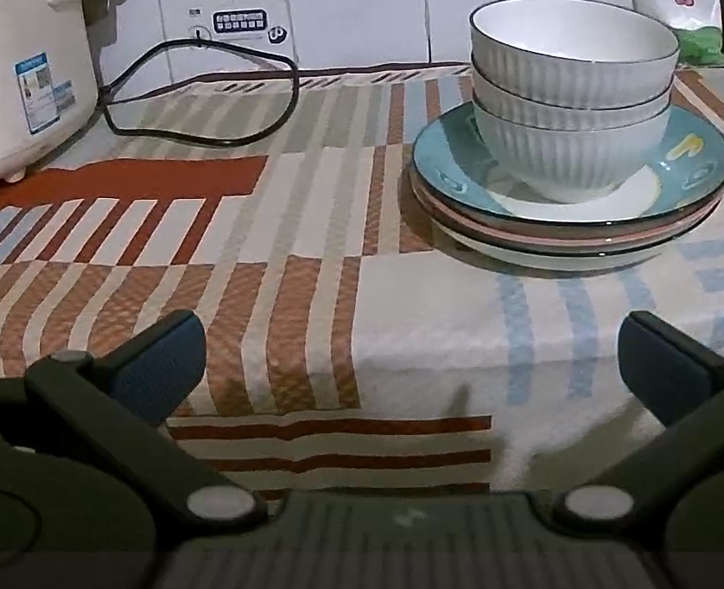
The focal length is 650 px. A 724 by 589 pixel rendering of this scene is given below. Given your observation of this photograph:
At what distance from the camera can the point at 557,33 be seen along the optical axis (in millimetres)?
367

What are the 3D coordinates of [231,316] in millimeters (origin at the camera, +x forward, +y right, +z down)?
(358, -73, 13)

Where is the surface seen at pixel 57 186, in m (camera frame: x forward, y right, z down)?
(0.519, -0.270, -0.084)

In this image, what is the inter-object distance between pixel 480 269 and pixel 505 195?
53 mm

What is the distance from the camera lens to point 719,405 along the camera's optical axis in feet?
0.273

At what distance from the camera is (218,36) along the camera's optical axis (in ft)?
2.230

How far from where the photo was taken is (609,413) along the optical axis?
33.5 centimetres

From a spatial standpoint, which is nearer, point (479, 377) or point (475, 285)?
point (479, 377)

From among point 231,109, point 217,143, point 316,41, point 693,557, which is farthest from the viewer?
point 316,41

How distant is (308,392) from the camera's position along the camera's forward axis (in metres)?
0.343

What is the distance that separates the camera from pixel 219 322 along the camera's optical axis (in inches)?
13.92

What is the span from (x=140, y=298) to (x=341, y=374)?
13.5 cm

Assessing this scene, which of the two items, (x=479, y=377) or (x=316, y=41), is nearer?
(x=479, y=377)

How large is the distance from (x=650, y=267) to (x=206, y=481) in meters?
0.328

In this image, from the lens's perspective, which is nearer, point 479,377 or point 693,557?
point 693,557

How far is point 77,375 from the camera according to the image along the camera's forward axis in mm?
96

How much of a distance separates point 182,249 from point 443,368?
19.8 cm

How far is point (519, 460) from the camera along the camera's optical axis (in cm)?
35.9

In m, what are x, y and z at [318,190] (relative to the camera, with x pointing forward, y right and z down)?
(0.469, -0.032, -0.076)

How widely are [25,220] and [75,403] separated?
0.458 meters

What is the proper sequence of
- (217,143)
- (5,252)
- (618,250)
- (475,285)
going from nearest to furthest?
(618,250)
(475,285)
(5,252)
(217,143)

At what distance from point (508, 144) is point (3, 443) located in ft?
1.017

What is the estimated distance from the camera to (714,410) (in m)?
0.082
